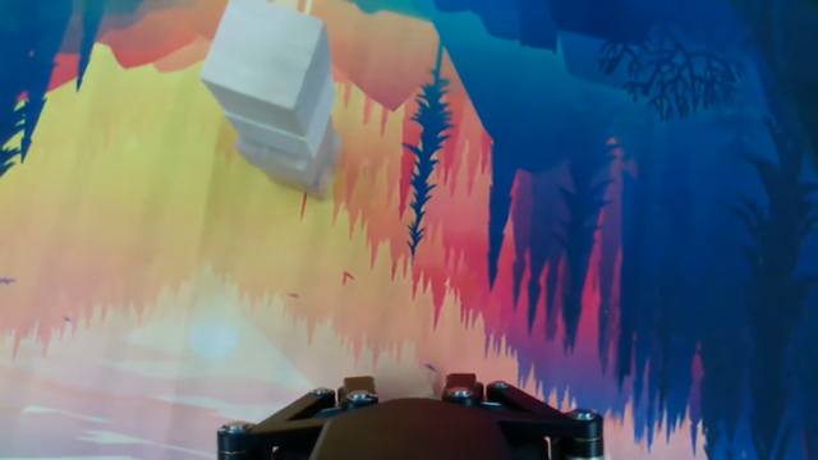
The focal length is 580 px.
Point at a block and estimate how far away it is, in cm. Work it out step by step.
Position in the image: (269, 65)
Edge pixels: (211, 45), (325, 83)
Size in the image = √((325 - 211)² + (83 - 45)²) = 120 px
True size ≈ 3.9 cm
Distance = focal length × true size / size in the image = 580 × 3.9 / 120 = 18.9 cm
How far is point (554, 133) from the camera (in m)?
0.305
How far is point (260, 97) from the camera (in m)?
0.176
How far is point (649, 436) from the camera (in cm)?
29.1
